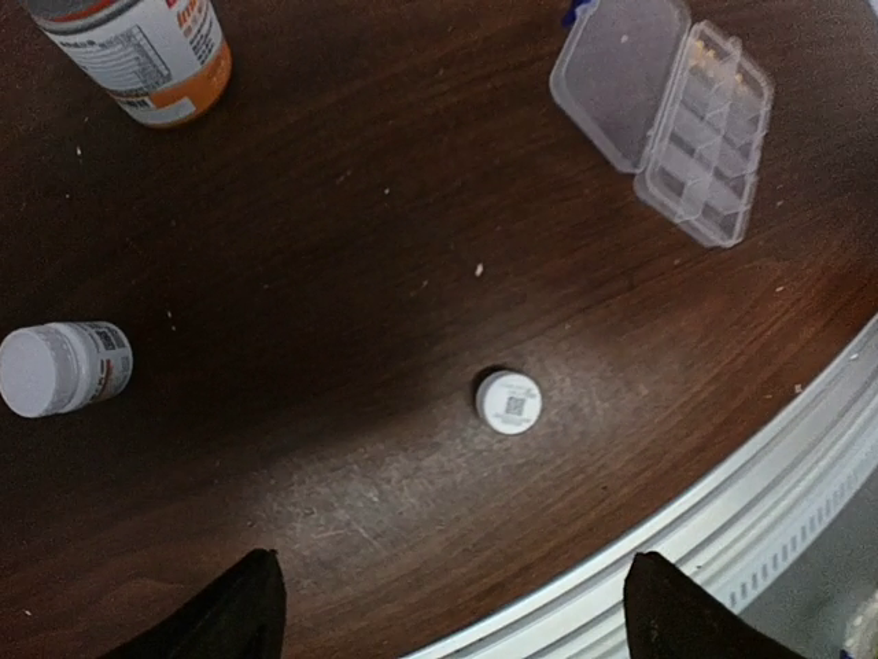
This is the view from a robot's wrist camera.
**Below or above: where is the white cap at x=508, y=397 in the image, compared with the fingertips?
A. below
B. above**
B

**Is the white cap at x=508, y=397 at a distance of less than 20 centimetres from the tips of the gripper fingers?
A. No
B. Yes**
B

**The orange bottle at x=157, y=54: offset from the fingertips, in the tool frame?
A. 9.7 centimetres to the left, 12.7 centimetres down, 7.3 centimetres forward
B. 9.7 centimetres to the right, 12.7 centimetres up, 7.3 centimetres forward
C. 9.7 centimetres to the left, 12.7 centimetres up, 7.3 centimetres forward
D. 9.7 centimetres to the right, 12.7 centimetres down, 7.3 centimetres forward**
C

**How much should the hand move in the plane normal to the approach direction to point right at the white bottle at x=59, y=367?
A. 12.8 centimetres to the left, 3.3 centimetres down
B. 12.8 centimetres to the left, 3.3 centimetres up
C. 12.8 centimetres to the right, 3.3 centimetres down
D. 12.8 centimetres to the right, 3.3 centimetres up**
B

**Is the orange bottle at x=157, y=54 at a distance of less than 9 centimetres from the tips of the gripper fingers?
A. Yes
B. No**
B

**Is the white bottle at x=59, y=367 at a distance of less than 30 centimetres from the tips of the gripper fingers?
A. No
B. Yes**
B

